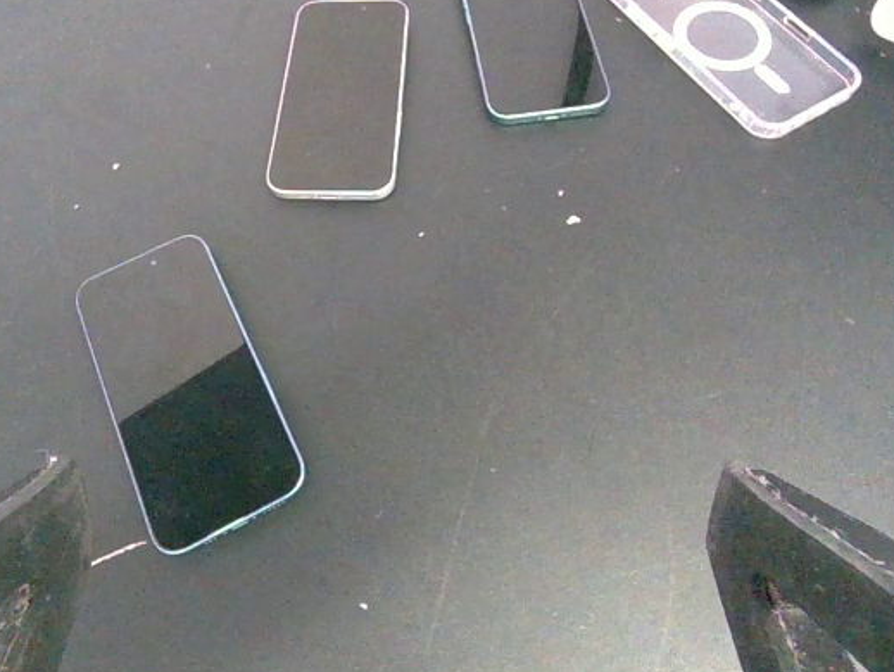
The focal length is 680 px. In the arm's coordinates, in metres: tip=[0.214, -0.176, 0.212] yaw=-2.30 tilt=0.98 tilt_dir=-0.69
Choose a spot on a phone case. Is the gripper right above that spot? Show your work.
Phone case: at (729, 33)
Going straight down, the gripper lands at: (425, 609)
Offset right in the image ≈ 0.188 m
Offset up in the image ≈ 0.314 m
Image right, in the arm's axes = (cos(yaw), sin(yaw)) = (cos(-2.30), sin(-2.30)) = (-0.666, -0.746)
Image up, in the arm's axes = (-sin(yaw), cos(yaw)) = (0.746, -0.666)
Move = offset right × image right + offset up × image up = 0.188 × (-0.666, -0.746) + 0.314 × (0.746, -0.666) = (0.109, -0.349) m
Target = tip + move = (0.214, -0.176) + (0.109, -0.349) = (0.323, -0.525) m
Distance to move = √(0.109² + (-0.349)²) = 0.366 m
Lined up (within 0.02 m)? 0.366 ≥ 0.02, so no
